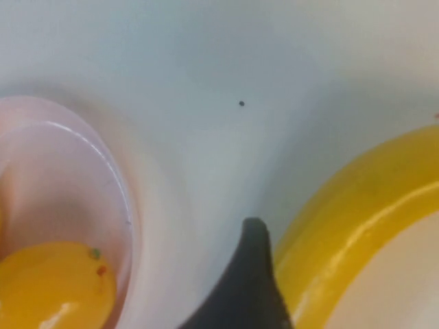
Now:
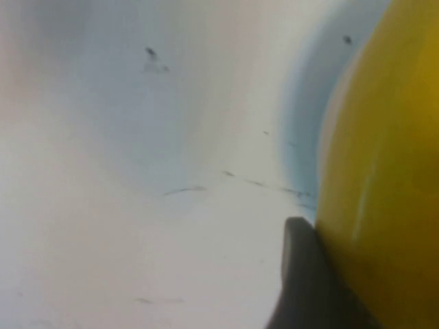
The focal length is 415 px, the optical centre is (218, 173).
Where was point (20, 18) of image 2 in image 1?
[176, 254]
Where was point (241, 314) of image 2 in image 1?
out of view
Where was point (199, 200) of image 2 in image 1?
out of view
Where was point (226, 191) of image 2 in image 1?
out of view
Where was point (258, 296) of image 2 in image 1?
out of view
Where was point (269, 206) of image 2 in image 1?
out of view
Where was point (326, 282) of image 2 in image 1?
on the gripper
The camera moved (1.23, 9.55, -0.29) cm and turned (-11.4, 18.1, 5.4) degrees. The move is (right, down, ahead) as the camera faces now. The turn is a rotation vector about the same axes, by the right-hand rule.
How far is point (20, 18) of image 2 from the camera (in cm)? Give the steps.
Same point in image 1: (176, 254)
Lens distortion: small
Corrected for the turn = (176, 254) rotated by (11.4, -18.1, -5.4) degrees = (41, 183)
Disparity in y = 183 - 18 = 165 px
Pixels from centre = 183 - 173 = 10 px
Depth = (focal length · move down - pixels from centre · move ahead) / disparity = (415 · 9.55 - 10 · (-0.29)) / 165 = (3963.25 - (-2.9)) / 165 = 3966.15 / 165 = 24.0 cm
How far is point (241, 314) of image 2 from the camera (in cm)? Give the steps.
Same point in image 1: out of view, so can't triangulate
Depth ≈ 25.3 cm
